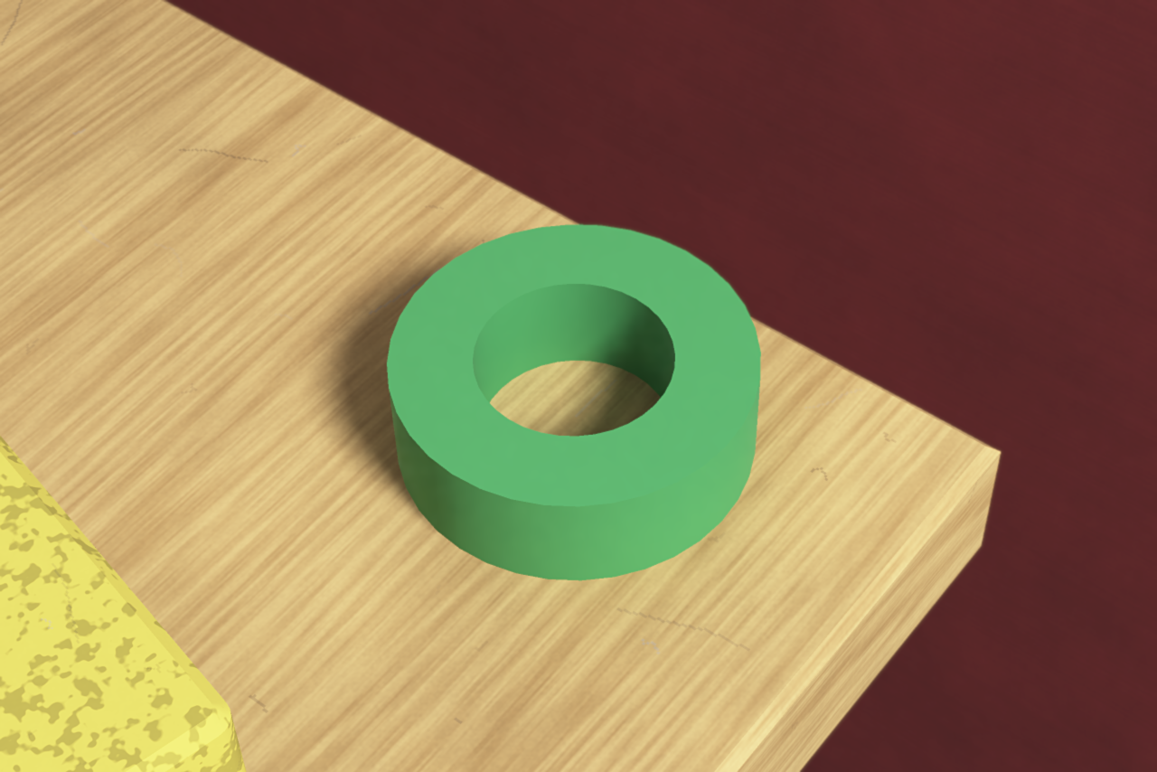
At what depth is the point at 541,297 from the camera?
0.353 meters

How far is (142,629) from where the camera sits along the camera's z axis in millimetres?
285

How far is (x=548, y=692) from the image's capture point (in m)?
0.323

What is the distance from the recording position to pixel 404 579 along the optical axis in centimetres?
33.7

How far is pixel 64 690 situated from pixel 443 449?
74mm

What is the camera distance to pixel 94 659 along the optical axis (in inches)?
11.09

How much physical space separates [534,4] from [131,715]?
585mm

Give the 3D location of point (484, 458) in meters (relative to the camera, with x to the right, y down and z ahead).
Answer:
(-0.014, 0.011, 0.328)

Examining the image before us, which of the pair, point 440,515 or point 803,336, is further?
point 803,336

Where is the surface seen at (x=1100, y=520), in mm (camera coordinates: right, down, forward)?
(195, 50, 808)

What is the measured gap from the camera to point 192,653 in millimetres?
329

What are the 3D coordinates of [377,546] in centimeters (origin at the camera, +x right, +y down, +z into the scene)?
(-3.2, 2.5, 34.1)

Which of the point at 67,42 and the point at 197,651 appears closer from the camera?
the point at 197,651

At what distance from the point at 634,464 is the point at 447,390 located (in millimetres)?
32

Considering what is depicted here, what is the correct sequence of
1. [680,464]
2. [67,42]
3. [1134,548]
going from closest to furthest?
[680,464], [67,42], [1134,548]

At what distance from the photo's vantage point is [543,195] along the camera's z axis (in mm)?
906

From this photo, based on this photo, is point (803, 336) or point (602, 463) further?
point (803, 336)

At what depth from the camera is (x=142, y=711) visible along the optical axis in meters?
0.276

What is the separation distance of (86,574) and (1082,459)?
561mm

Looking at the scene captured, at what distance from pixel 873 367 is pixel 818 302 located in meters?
0.033

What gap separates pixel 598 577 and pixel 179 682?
0.080 m

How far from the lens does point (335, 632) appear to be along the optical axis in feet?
1.086

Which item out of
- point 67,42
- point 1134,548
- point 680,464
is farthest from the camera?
point 1134,548
